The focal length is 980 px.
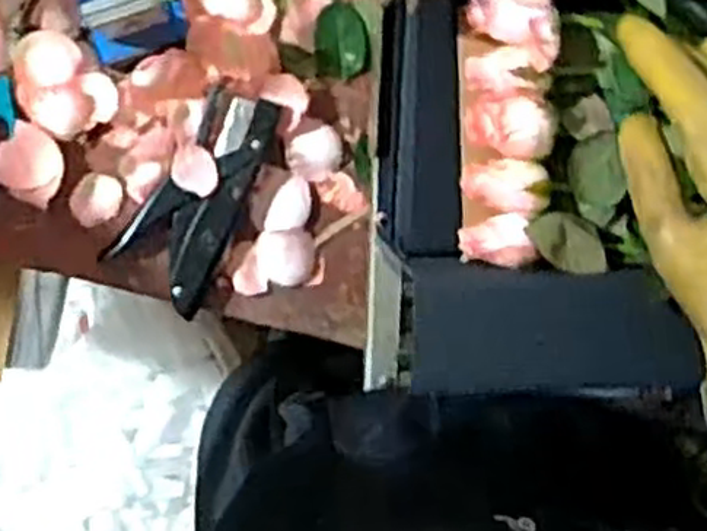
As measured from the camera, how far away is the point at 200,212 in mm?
651

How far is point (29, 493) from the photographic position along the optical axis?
126.3cm

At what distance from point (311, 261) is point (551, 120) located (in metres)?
0.223

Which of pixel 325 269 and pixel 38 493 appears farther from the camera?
pixel 38 493

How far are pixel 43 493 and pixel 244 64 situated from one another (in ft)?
2.684

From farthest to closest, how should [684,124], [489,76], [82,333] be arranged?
[82,333]
[489,76]
[684,124]

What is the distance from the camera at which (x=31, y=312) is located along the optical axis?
78.7cm

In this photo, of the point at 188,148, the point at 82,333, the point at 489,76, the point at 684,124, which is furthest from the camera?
the point at 82,333

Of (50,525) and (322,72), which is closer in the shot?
(322,72)

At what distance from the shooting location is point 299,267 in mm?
685

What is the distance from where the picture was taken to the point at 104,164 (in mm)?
666

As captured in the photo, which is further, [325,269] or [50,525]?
[50,525]

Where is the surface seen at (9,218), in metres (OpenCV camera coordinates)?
(-0.233, -0.032, 0.670)

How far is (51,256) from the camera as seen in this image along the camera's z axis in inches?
26.60

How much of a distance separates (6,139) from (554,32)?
366 mm

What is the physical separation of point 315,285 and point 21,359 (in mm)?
269

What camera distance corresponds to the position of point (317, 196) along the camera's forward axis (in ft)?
2.224

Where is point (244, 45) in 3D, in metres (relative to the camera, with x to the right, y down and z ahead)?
(-0.072, -0.144, 0.647)

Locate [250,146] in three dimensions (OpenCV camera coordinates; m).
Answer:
(-0.068, -0.078, 0.649)

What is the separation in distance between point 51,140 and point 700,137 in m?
0.423

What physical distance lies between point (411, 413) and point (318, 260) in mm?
159

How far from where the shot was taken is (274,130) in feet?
2.176

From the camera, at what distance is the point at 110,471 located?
4.167 feet
